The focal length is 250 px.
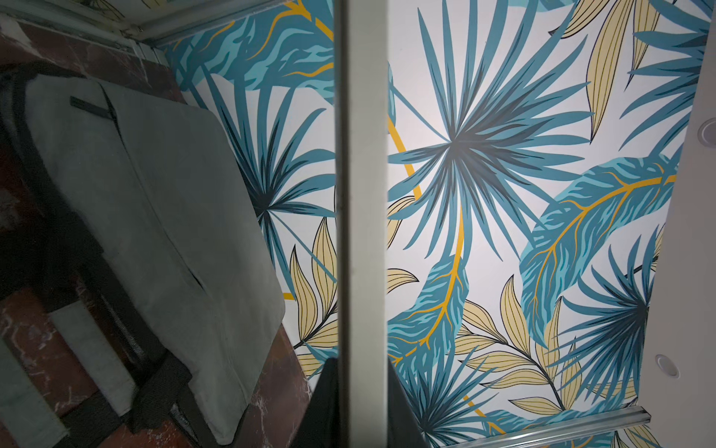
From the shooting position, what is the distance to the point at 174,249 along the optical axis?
28.8cm

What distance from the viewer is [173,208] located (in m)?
0.302

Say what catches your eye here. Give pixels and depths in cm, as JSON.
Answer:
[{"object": "pale strip", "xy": [361, 193], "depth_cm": 5.4}, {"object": "grey zippered bag", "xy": [155, 213], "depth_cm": 27.7}]

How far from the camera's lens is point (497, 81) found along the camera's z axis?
0.472 metres

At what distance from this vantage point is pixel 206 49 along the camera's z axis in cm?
43.5

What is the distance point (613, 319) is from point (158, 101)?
110.5 centimetres

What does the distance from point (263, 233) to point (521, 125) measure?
0.575m

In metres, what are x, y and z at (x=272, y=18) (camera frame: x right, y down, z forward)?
(-0.144, -0.325, 0.425)

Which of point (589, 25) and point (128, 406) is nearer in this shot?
point (128, 406)

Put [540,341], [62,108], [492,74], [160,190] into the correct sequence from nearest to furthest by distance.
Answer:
[62,108]
[160,190]
[492,74]
[540,341]

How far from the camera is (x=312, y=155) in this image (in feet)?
1.650

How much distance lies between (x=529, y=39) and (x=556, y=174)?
260mm

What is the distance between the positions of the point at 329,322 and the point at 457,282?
0.336 meters

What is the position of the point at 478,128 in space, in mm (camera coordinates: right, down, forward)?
(243, -177, 501)

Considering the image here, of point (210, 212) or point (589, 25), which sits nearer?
point (210, 212)

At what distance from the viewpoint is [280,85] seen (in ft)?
1.508

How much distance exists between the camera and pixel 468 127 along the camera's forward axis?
500 millimetres

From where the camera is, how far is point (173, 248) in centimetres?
28.7
